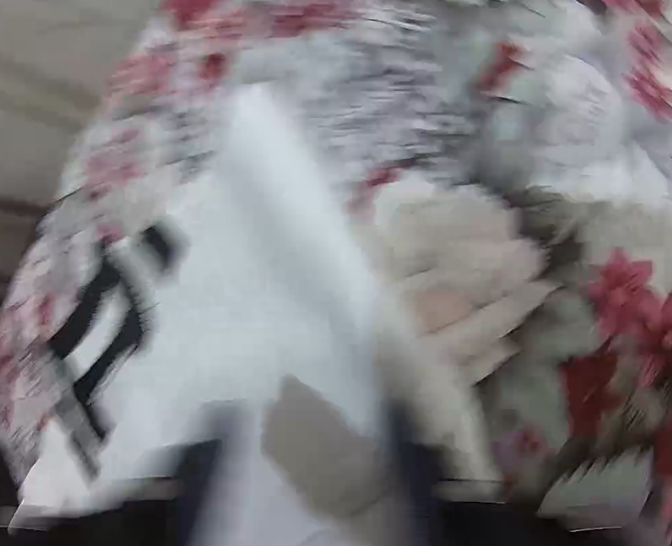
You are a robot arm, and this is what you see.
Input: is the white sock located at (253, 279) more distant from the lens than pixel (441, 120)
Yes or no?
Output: yes
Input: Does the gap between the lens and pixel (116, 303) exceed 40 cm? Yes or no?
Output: no
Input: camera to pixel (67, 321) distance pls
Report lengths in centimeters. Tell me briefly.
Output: Pixel (67, 321) is at a depth of 27.9 cm.
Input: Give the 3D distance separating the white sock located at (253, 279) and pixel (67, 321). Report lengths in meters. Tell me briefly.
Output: Pixel (67, 321) lies at a distance from the white sock located at (253, 279) of about 0.215 m.
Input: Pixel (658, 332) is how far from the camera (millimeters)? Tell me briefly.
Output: The camera is separated from pixel (658, 332) by 80 mm.
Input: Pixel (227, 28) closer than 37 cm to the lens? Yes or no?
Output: yes
